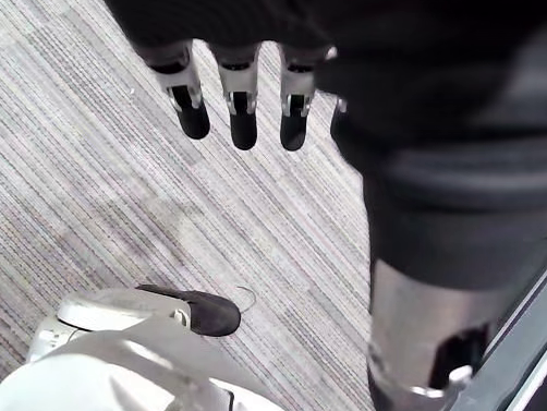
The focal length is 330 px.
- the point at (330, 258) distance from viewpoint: 0.61m
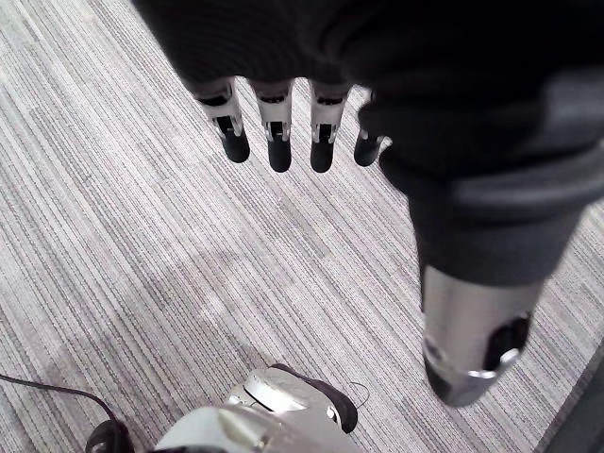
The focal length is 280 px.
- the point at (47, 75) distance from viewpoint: 0.60m
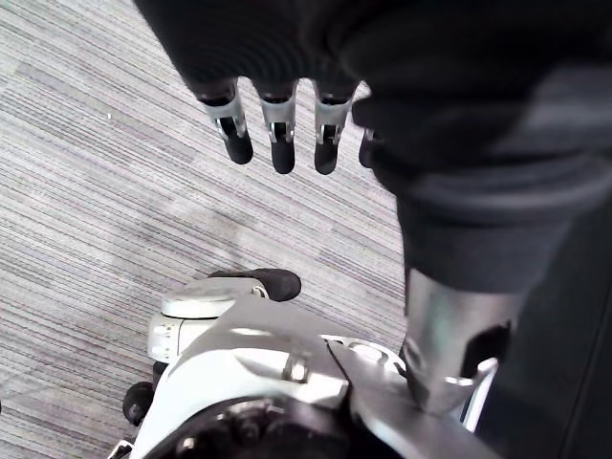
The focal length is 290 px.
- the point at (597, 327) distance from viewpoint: 0.55m
